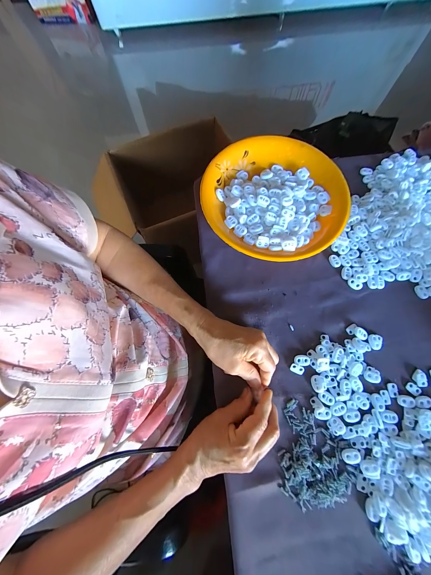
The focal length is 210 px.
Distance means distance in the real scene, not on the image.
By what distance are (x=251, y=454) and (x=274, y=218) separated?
0.32 meters

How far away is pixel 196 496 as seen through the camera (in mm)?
654

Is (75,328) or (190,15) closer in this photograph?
(75,328)

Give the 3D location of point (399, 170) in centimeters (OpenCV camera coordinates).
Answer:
(35.3, -22.4, 39.2)

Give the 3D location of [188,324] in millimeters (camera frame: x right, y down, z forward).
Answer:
(-35, 48, 275)

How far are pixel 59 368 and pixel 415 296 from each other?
0.48m

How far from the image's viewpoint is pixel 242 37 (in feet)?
5.06

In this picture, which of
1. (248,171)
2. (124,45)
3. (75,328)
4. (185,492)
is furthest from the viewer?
(124,45)

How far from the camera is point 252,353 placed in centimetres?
25.3

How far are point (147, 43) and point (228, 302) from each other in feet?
7.50

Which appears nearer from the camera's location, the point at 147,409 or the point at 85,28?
the point at 147,409

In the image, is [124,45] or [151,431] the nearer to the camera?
[151,431]

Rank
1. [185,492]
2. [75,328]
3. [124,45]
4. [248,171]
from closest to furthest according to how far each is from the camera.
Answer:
[75,328]
[185,492]
[248,171]
[124,45]

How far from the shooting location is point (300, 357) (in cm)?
30.4

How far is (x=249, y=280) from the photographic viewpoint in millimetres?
345

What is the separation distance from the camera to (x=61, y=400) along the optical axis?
16.6 centimetres

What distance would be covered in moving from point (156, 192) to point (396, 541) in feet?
3.68

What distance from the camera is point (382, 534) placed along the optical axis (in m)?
0.25

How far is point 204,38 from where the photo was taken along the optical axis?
158.1 centimetres

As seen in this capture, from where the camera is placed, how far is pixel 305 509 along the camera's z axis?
10.08 inches

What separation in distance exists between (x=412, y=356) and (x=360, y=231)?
0.21 metres

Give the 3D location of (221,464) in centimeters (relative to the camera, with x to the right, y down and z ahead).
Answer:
(0.7, 19.7, 23.3)

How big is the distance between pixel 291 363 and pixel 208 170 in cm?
34.1
